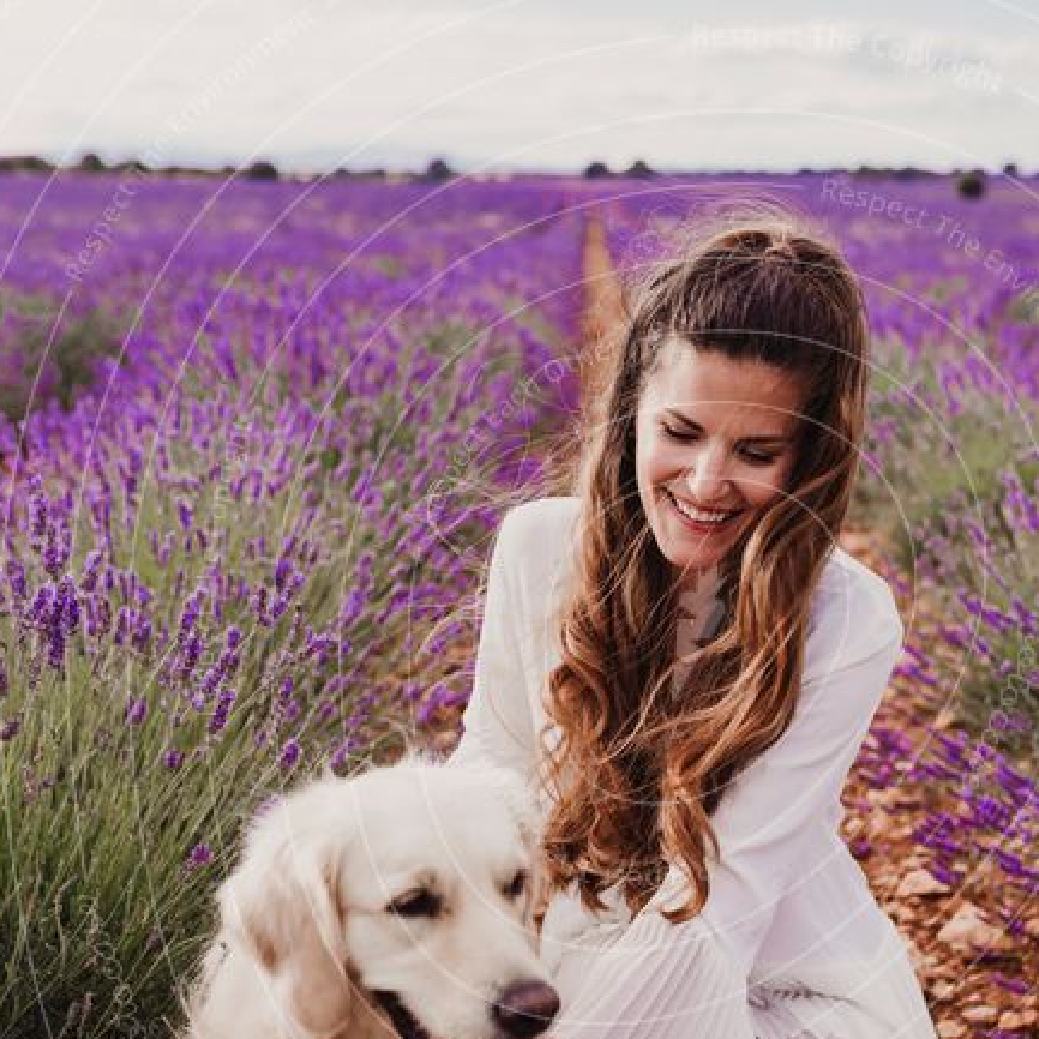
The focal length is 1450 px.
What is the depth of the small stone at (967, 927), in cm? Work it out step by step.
Edge pixels: (937, 932), (1004, 932)
Real size ≈ 14.2 cm
Apparent size = 1004 − 937 = 67 px
Distance from the camera = focal length × real size ÷ apparent size = 1450 × 14.2 ÷ 67 = 307.3 cm
